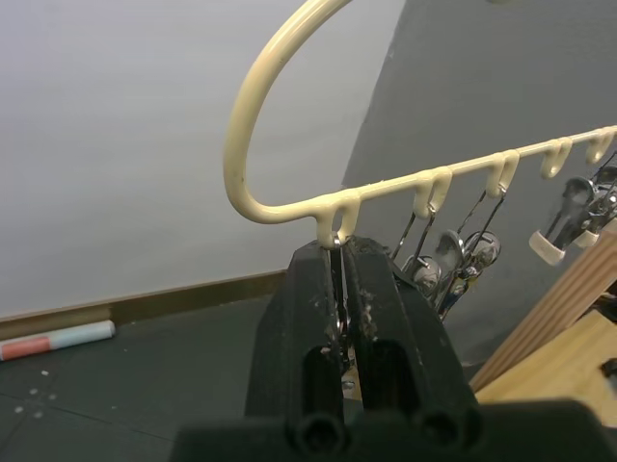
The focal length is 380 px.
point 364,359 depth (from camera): 6.6 centimeters.
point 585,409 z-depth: 5.2 centimeters.
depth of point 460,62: 77.6 centimeters.
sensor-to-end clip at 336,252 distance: 9.1 centimeters.
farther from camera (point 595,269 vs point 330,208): Point 595,269.
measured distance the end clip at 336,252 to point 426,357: 3.5 centimeters.
